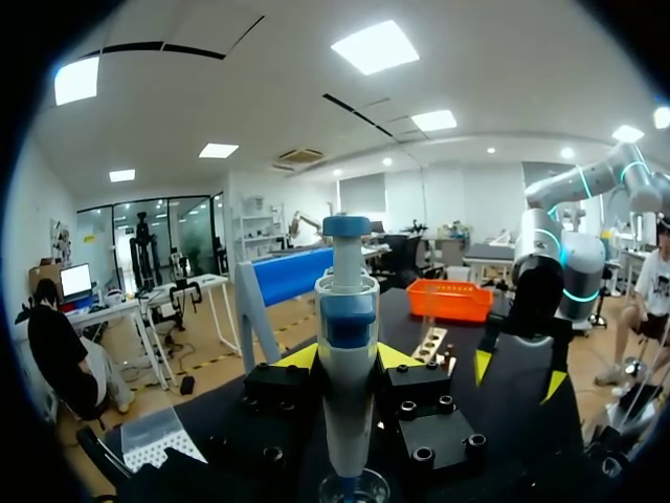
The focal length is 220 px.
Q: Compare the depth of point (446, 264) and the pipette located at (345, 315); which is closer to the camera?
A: pipette located at (345, 315)
